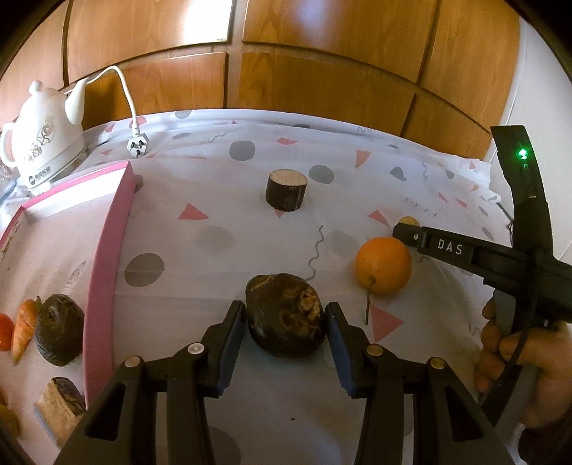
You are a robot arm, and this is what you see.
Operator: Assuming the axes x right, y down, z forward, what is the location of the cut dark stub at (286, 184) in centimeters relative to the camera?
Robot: (0.3, -5.3, 17.6)
